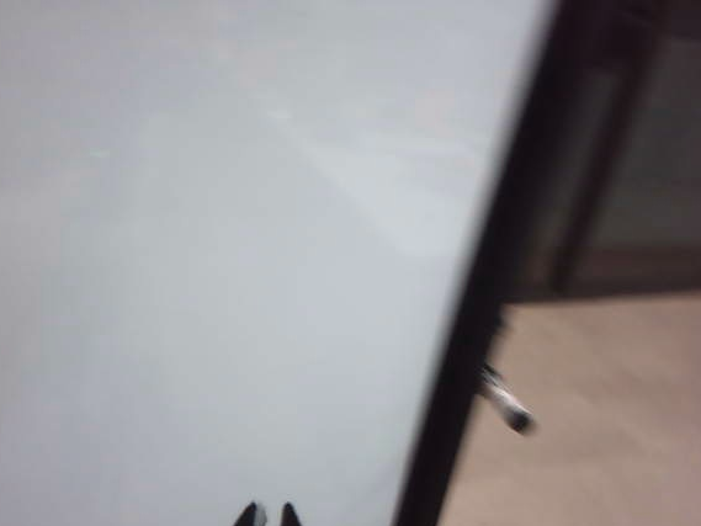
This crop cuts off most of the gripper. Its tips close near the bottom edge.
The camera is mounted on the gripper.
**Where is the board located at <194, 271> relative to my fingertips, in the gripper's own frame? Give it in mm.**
71 millimetres to the left; 77 millimetres down; 220 millimetres forward

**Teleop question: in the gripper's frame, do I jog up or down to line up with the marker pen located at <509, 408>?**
down

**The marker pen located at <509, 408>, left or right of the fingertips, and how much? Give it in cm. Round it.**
14 centimetres to the right

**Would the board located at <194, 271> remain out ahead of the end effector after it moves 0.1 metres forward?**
yes

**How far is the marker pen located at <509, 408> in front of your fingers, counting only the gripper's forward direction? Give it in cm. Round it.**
24 centimetres

